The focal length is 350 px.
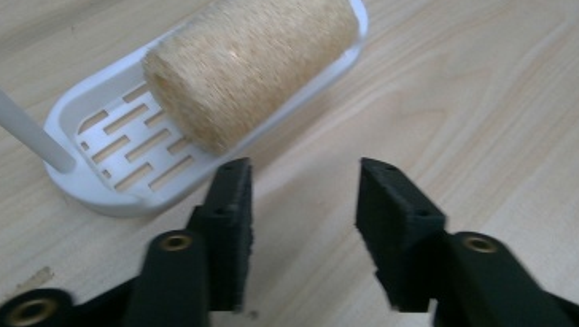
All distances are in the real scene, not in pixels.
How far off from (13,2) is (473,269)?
24.4 centimetres

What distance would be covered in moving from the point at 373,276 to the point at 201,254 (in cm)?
9.3

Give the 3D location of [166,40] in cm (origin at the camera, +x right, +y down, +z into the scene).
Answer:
(-4.5, -4.5, 12.3)

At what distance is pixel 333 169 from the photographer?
6.18 inches

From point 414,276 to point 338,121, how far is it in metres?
0.101

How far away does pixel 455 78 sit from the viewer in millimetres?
186

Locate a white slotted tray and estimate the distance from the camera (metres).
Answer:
[108,145], 0.150 metres

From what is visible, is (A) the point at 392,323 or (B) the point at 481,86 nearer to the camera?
(A) the point at 392,323

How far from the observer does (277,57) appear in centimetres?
13.4

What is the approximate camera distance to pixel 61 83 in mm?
163

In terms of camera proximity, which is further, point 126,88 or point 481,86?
point 481,86

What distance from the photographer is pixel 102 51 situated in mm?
173

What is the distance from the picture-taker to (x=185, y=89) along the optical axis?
11.9 centimetres

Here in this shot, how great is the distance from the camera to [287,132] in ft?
0.534

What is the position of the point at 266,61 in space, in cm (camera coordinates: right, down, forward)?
(-0.9, -3.9, 13.2)

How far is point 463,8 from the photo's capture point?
0.687ft

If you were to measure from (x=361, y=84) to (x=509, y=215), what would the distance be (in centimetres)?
9.0
